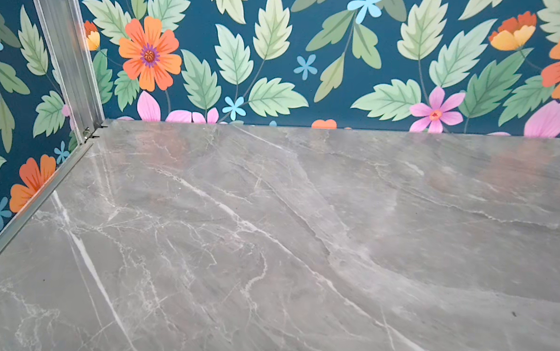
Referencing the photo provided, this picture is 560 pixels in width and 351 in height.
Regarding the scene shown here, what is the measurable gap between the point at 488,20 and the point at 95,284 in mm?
470

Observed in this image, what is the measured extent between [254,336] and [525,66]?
42.7 cm

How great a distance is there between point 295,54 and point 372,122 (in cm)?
13.4

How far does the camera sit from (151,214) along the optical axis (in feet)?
0.930

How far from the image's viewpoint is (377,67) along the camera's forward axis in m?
0.437

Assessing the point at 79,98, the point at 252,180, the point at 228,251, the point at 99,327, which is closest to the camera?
the point at 99,327

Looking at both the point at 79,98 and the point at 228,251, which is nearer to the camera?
the point at 228,251

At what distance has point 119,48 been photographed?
406mm

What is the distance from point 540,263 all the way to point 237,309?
231 millimetres

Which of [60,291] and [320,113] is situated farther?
[320,113]

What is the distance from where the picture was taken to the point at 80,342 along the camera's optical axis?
17.7 cm

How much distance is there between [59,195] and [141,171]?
9.2cm

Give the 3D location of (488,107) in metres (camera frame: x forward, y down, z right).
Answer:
(0.468, -0.073, 0.243)

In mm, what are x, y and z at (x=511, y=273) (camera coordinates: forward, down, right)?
(273, 69, 164)

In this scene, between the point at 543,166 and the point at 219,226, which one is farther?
the point at 543,166

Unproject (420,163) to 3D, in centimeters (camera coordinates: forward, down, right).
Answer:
(39.4, -0.9, 14.6)

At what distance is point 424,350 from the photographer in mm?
212

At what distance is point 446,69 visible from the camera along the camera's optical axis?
1.452ft

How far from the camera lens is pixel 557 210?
34.4 centimetres

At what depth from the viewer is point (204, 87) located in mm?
436

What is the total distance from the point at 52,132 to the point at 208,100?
0.210 m

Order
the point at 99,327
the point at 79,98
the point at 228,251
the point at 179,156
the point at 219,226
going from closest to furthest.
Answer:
1. the point at 99,327
2. the point at 228,251
3. the point at 219,226
4. the point at 179,156
5. the point at 79,98

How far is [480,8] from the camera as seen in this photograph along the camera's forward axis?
414 mm
